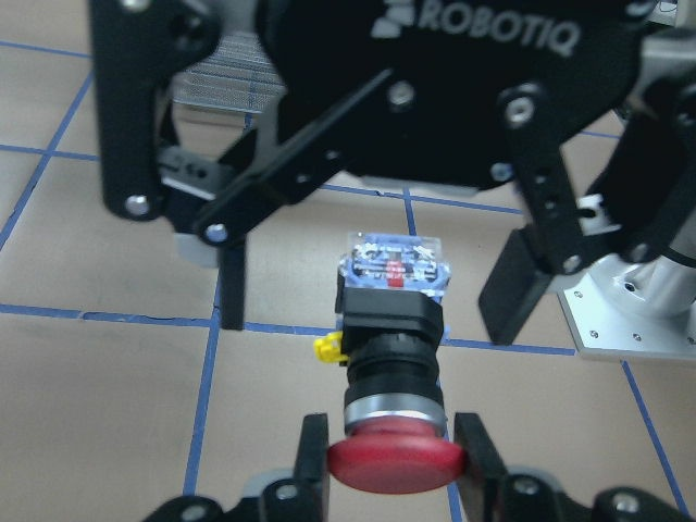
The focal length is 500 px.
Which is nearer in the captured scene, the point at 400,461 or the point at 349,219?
the point at 400,461

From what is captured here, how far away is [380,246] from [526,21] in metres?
0.086

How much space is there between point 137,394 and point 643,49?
0.478 metres

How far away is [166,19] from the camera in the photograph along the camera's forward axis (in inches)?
3.72

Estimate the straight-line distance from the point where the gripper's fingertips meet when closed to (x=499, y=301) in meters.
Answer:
0.062

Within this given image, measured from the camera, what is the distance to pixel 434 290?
0.161 meters

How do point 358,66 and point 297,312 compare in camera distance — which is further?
point 297,312

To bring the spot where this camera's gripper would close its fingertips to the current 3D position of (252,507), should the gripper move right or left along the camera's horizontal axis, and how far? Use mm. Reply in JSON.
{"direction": "left", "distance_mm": 34}

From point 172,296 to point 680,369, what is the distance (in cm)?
61.3

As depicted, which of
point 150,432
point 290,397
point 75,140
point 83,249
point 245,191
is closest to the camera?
point 245,191

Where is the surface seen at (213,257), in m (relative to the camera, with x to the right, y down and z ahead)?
(-0.038, -0.002, 0.139)

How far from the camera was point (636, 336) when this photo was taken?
24.63 inches

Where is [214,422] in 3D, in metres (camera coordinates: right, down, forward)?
(-0.127, 0.148, 0.468)

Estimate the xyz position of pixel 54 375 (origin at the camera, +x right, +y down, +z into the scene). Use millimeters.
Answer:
(-274, 104, 465)

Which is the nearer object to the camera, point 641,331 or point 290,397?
point 290,397

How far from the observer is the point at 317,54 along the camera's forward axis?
0.333ft

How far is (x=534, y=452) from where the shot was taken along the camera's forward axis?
0.514 meters

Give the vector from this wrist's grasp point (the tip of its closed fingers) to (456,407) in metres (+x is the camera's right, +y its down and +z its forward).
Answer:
(0.098, 0.094, 0.369)

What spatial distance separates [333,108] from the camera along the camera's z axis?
11.0 centimetres

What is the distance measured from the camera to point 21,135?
2.134 ft

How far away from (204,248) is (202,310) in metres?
0.426

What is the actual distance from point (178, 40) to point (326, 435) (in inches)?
4.14

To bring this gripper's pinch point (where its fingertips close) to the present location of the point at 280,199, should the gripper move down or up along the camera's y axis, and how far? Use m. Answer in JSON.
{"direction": "up", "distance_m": 0.073}

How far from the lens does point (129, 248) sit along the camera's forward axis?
1.879 feet

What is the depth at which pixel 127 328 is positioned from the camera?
1.674 feet

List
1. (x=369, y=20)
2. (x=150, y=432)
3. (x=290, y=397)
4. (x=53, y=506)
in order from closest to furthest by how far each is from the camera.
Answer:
(x=369, y=20), (x=53, y=506), (x=150, y=432), (x=290, y=397)

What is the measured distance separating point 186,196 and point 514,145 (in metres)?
0.080
